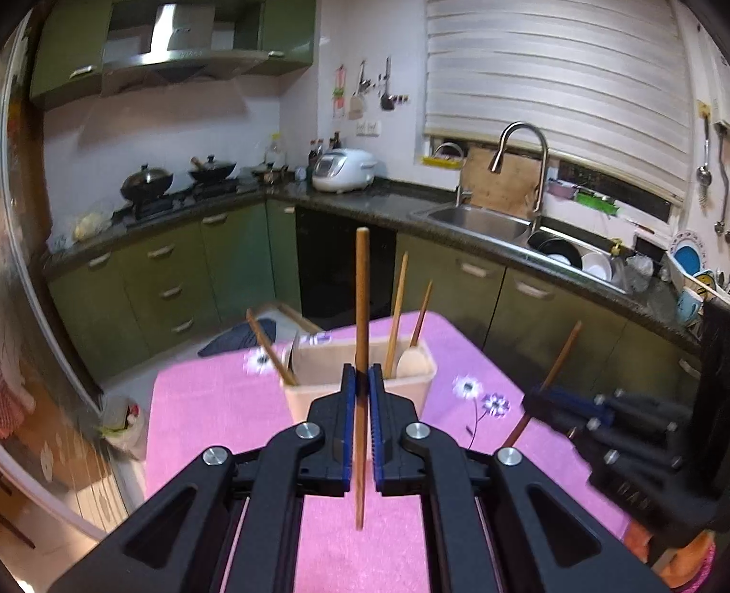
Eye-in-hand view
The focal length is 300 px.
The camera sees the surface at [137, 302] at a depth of 1.133 m.
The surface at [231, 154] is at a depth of 1.745 m.
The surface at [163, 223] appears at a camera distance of 1.121 m.
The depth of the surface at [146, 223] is 1.071 m.
